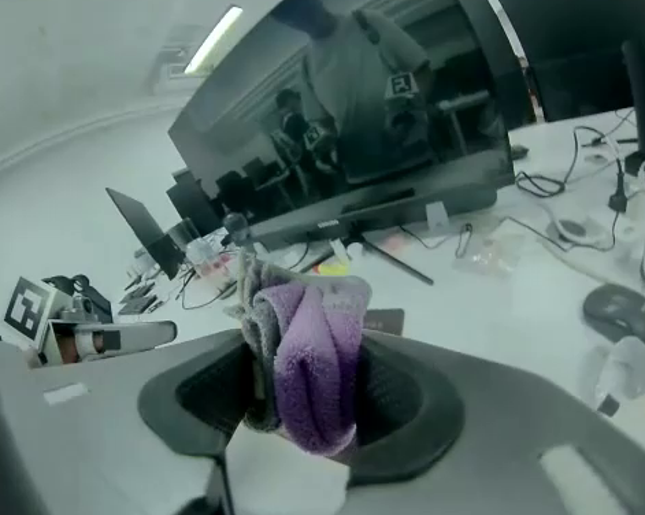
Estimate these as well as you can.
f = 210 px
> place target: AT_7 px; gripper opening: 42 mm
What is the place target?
AT_7 px
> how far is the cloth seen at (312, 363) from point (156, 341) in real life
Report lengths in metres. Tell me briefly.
Around 0.231 meters.
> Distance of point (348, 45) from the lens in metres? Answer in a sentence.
It's 0.185 meters away.
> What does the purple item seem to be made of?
It seems to be made of soft, fuzzy fabric.
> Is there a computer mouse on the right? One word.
Yes
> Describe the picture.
A gripper holds purple and grey cloth in front of a cluttered white desk with a large dark screen, cables and a mouse.
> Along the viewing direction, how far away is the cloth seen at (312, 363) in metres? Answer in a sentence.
I'd estimate 0.080 meters.
